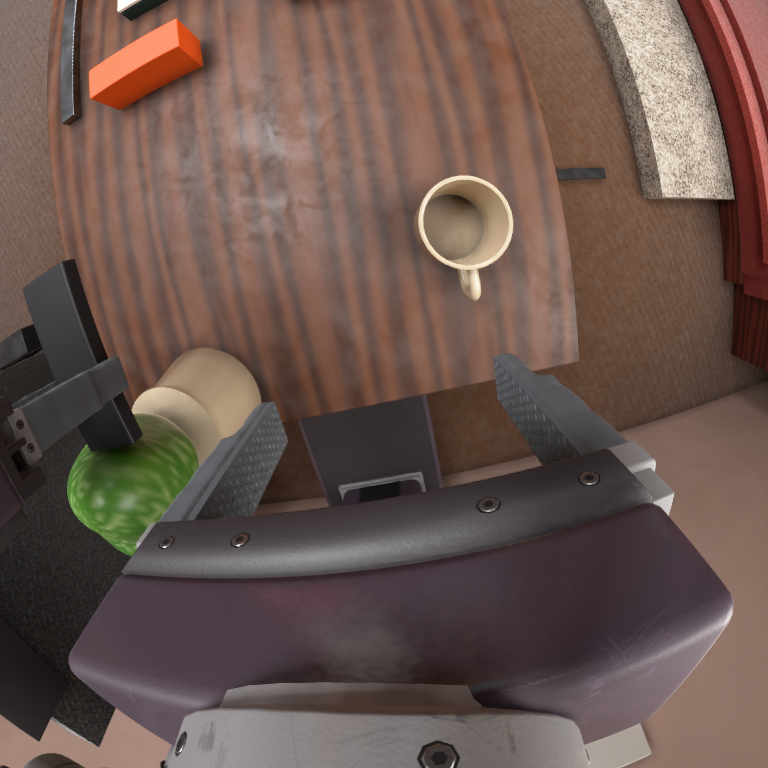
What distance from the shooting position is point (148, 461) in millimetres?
245

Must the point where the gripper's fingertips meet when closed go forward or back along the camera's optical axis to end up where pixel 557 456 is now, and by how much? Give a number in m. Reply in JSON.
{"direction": "back", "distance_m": 0.080}

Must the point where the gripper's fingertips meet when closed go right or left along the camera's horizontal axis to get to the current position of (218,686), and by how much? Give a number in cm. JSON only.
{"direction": "left", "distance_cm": 2.4}

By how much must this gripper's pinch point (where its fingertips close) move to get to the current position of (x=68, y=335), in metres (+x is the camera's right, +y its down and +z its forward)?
(-0.218, -0.042, 0.007)

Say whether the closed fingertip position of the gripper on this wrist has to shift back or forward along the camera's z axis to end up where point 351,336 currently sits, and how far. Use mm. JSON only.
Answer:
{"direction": "forward", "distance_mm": 269}

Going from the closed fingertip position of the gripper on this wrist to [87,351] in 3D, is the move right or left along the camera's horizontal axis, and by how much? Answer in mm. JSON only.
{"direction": "left", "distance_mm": 201}

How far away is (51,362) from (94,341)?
0.050 m

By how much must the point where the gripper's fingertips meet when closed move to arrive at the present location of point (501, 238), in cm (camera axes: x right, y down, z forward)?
(11.4, -15.1, 15.2)

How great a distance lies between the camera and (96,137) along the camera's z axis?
0.344 meters

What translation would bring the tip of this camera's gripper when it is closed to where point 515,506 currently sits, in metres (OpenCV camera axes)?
(0.023, 0.014, -0.123)

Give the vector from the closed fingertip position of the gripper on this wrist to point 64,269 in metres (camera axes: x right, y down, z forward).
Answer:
(-0.210, -0.083, -0.011)

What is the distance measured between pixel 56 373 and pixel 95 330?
0.053 metres

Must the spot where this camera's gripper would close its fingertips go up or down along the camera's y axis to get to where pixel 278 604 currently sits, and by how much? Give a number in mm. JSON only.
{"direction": "down", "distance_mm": 27}

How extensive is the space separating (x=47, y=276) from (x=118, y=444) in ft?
0.437

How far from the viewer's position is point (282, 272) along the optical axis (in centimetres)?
42.7

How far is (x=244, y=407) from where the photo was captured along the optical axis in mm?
433

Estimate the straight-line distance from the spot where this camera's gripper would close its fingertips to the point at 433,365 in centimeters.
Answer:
29.0

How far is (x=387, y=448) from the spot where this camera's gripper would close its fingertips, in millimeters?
970

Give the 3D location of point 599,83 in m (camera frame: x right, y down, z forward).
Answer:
(0.790, -1.101, 0.901)

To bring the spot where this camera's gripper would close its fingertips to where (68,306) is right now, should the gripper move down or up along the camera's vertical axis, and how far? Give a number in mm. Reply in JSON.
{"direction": "up", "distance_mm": 60}
